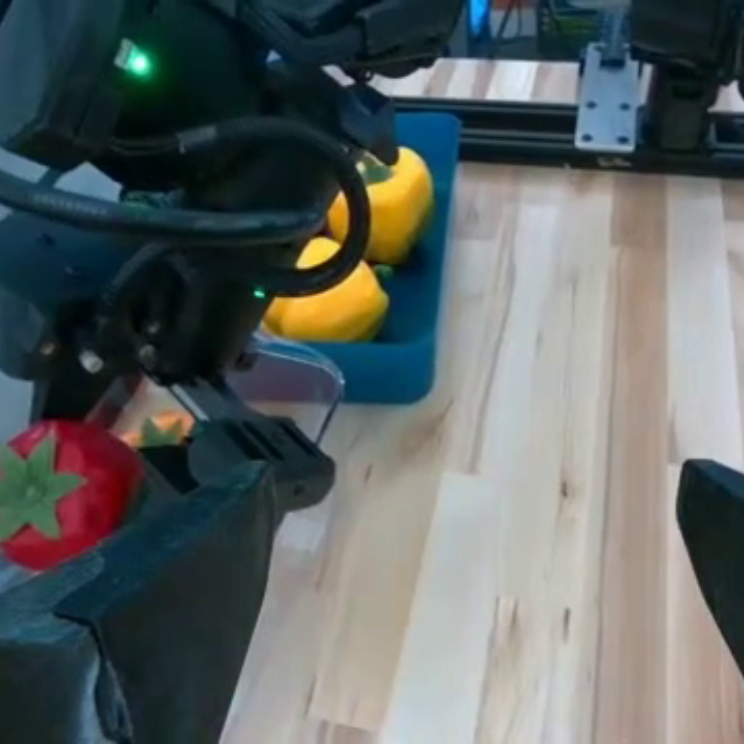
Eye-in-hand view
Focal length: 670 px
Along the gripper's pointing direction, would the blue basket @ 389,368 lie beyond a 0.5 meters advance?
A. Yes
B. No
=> B
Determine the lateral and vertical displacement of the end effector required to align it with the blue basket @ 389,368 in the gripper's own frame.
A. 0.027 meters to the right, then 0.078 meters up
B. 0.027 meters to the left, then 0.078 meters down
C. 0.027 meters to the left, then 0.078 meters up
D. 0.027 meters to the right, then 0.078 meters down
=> B
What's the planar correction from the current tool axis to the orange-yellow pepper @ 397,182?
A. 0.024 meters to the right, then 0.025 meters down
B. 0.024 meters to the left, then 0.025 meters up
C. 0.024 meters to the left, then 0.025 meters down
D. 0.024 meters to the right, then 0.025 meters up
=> B
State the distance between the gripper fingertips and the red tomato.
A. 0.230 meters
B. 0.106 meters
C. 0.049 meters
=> A
